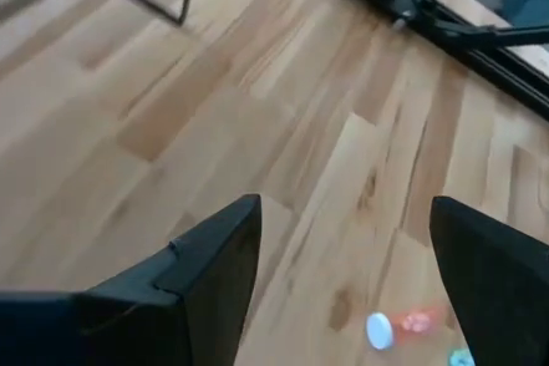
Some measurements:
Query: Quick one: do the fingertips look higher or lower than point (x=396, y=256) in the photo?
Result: higher
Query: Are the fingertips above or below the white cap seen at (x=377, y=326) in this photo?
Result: above
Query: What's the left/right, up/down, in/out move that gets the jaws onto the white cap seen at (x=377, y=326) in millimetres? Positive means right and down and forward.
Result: [38, 196, 161]
